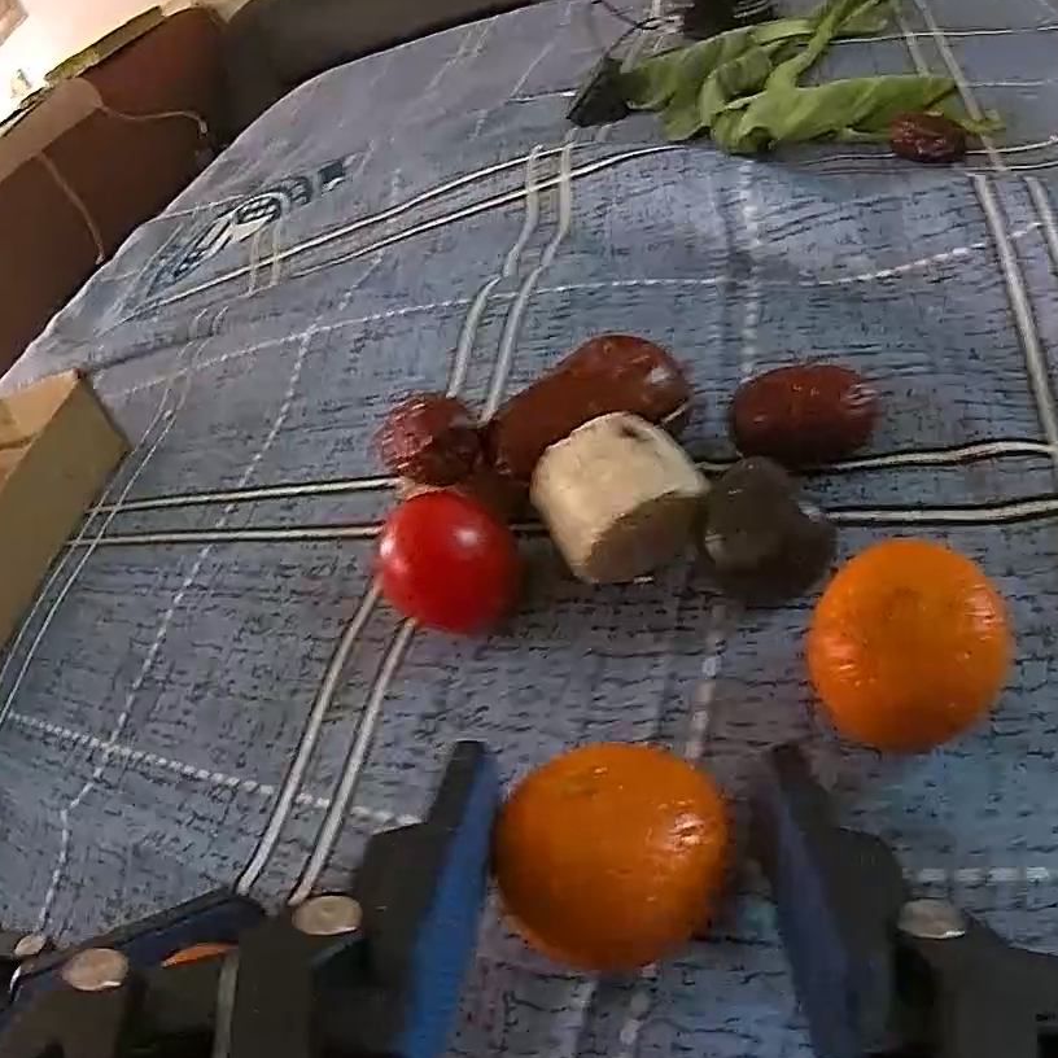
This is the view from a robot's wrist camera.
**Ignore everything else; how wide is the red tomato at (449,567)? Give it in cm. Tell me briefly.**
The red tomato at (449,567): about 3.0 centimetres.

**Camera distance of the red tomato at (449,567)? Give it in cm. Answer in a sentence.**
I'd estimate 14.9 centimetres.

